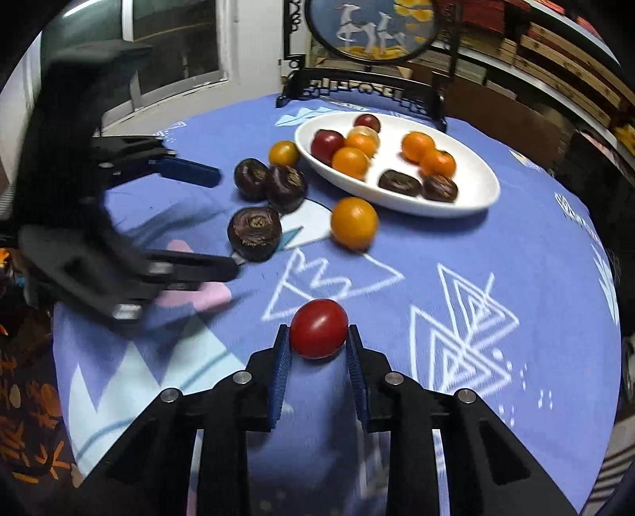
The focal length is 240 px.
farther object (the surface at (x=182, y=209) | the surface at (x=250, y=222)): the surface at (x=182, y=209)
farther from camera (the surface at (x=266, y=129) vs the surface at (x=308, y=392)): the surface at (x=266, y=129)
the surface at (x=351, y=89) depth value: 46.6 cm
straight-line distance the surface at (x=250, y=222) to the surface at (x=285, y=154): 11.2 cm
